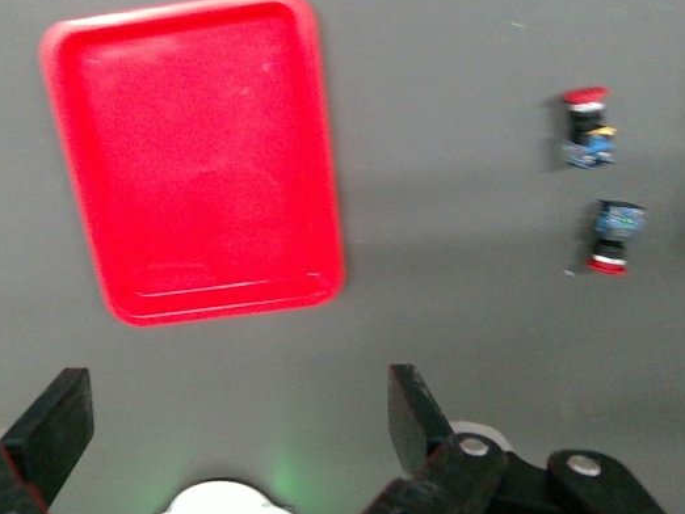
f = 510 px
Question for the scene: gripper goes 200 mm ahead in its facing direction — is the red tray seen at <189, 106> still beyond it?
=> yes
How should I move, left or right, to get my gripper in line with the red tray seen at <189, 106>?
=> left
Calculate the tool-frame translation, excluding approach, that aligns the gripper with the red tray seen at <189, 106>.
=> left 79 mm / up 134 mm
